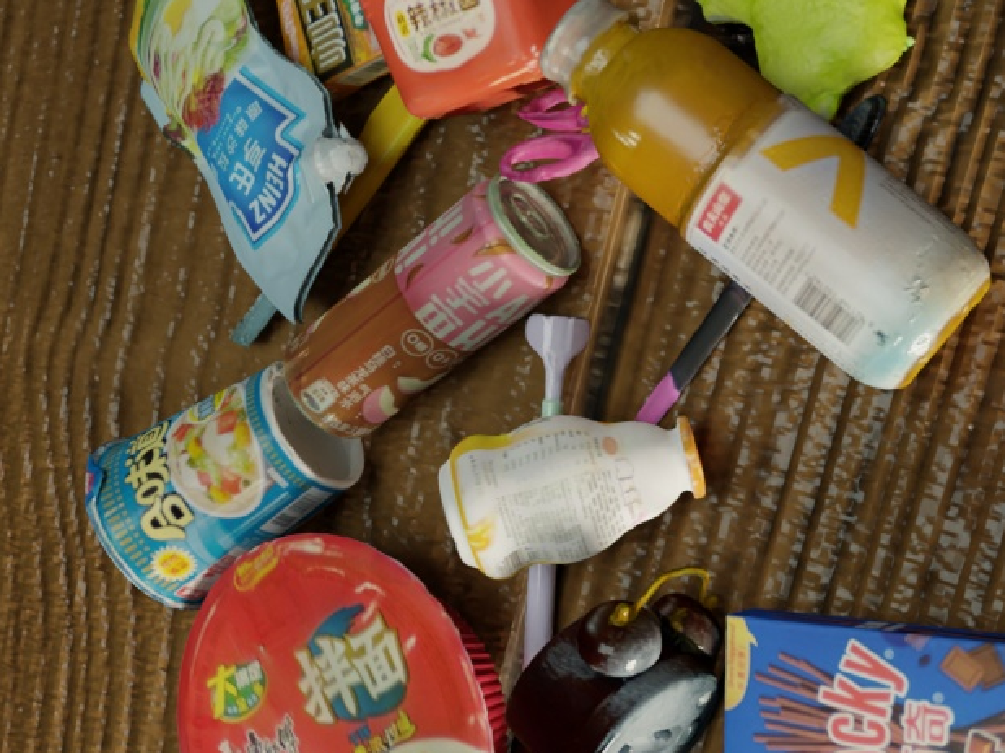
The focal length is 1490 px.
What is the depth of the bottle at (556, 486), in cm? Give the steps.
Edges: (443, 515), (700, 456)
True size ~ 11.2 cm
Size in pixels = sqrt((700 - 443)**2 + (515 - 456)**2) = 264 px
Distance = focal length * true size / size in pixels = 1490 * 11.2 / 264 = 63.2 cm
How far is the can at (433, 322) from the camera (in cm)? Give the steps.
Edges: (297, 407), (559, 206)
True size ~ 15.2 cm
Size in pixels = sqrt((559 - 297)**2 + (407 - 206)**2) = 330 px
Distance = focal length * true size / size in pixels = 1490 * 15.2 / 330 = 68.6 cm
